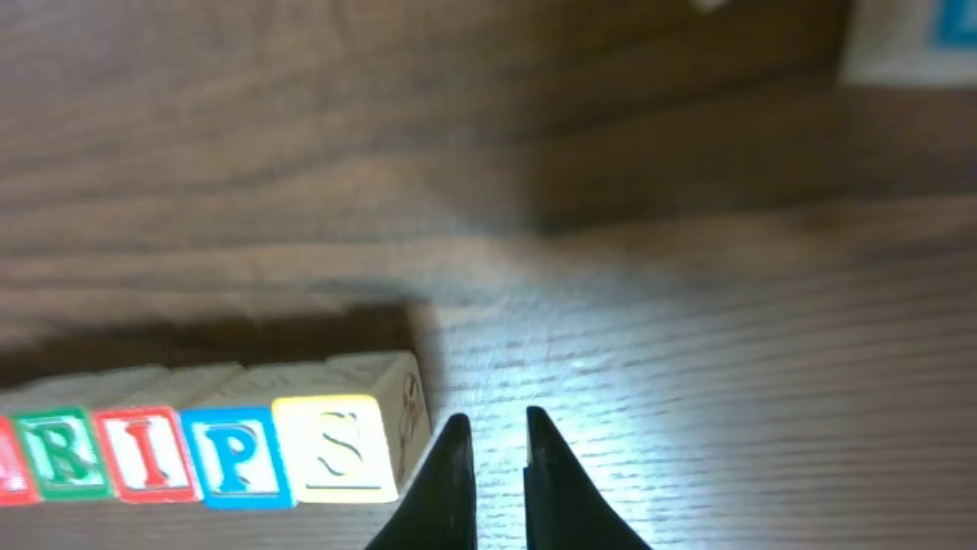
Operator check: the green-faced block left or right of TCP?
left
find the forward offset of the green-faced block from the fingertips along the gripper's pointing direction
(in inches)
1.6 in
